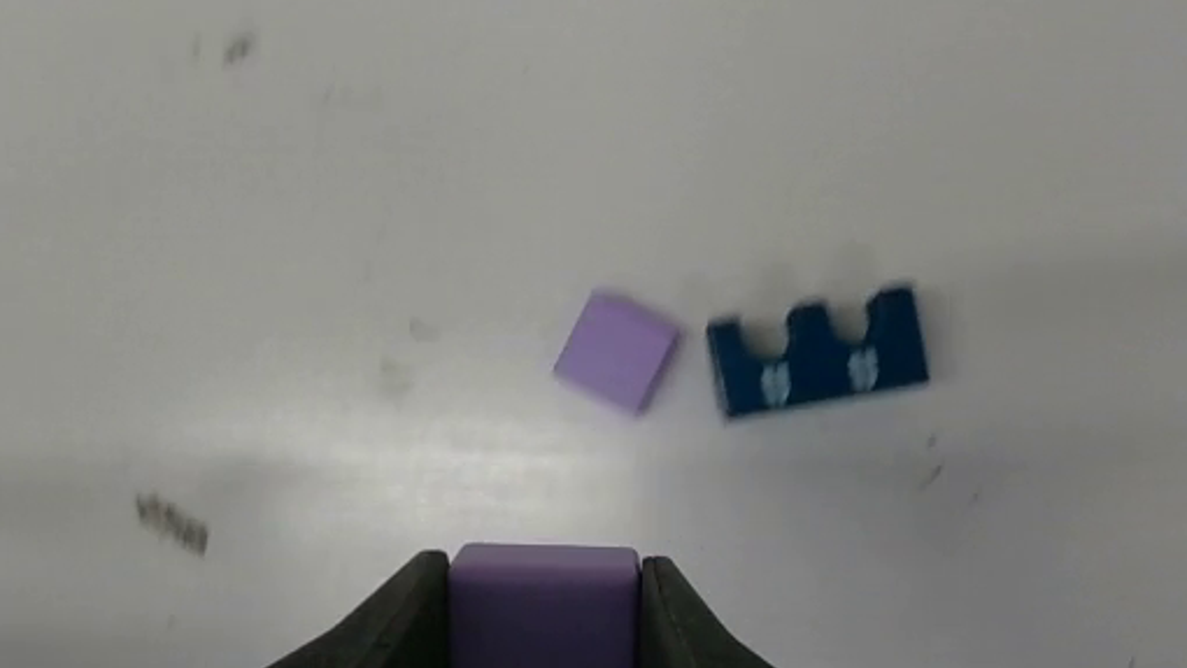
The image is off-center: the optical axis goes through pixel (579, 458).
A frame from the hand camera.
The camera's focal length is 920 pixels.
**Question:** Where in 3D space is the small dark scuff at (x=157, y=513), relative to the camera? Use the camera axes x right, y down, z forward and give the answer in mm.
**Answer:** (-150, 19, 324)

